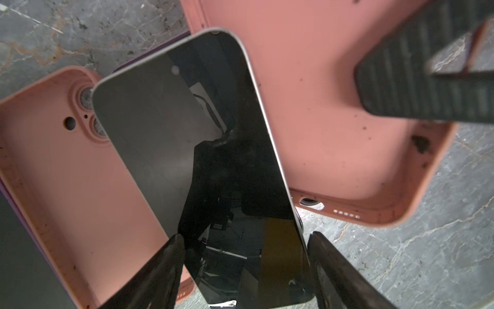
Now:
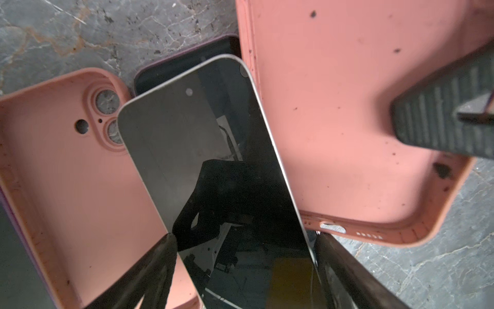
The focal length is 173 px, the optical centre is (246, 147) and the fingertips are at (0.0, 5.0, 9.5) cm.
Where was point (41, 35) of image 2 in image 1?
[24, 47]
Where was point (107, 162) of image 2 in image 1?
[96, 154]
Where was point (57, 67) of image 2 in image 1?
[41, 75]
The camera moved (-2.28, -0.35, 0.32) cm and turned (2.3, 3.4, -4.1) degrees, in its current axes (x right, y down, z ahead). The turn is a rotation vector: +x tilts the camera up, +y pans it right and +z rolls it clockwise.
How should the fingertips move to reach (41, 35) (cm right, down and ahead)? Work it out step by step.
In image 1: (24, 47)
Lens distortion: small
Corrected for the turn = (24, 47) rotated by (-2.3, -3.4, 4.1) degrees = (9, 32)
Parallax in x = 9 − 41 = -32 px
Pixels from centre = 9 − 246 = -237 px
Depth = (focal length × move right − pixels from centre × move ahead) ÷ parallax = (173 × (-2.28) − (-237) × 0.32) ÷ (-32) = (-394.44 − (-75.84)) ÷ (-32) = -318.6 ÷ (-32) = 10.0 cm
Right of the camera ≈ -11.9 cm
Down from the camera ≈ -6.1 cm
From the fingertips = (right, down, depth) − fingertips = (-11.9, -6.1, 10.0) − (0.0, 5.0, 9.5) = (-11.9, -11.1, 0.5) cm
Would closing now pinch that exact spot? no
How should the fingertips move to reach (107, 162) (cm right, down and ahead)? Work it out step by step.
In image 1: (96, 154)
Lens distortion: small
Corrected for the turn = (96, 154) rotated by (-2.3, -3.4, 4.1) degrees = (76, 150)
Parallax in x = 76 − 107 = -31 px
Pixels from centre = 76 − 246 = -170 px
Depth = (focal length × move right − pixels from centre × move ahead) ÷ parallax = (173 × (-2.28) − (-170) × 0.32) ÷ (-31) = (-394.44 − (-54.4)) ÷ (-31) = -340.04 ÷ (-31) = 11.0 cm
Right of the camera = (x − centre x) × depth ÷ focal length = (107 − 246) × 11.0 ÷ 173 = -8.8 cm
Down from the camera = (y − centre y) × depth ÷ focal length = (162 − 147) × 11.0 ÷ 173 = 1.0 cm
From the fingertips = (right, down, depth) − fingertips = (-8.8, 1.0, 11.0) − (0.0, 5.0, 9.5) = (-8.8, -4.0, 1.5) cm
Would closing now pinch that exact spot? no
